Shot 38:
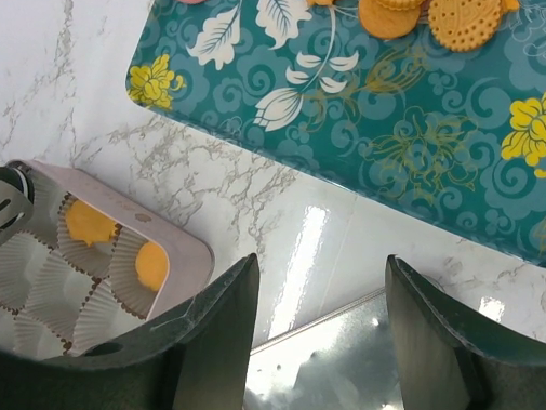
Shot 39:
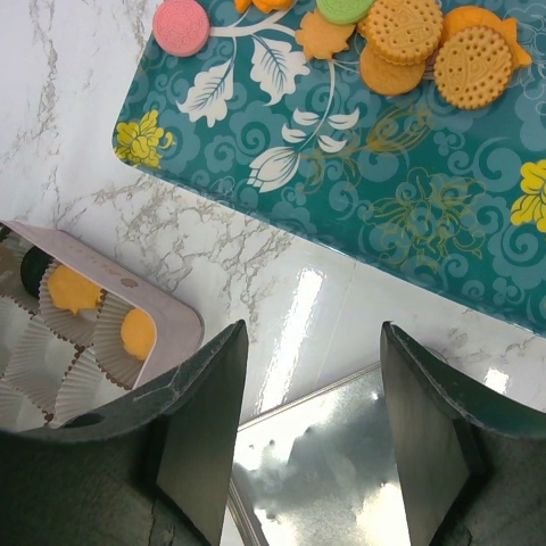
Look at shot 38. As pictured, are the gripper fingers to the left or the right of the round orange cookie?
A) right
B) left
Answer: B)
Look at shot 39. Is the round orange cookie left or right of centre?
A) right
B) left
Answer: A)
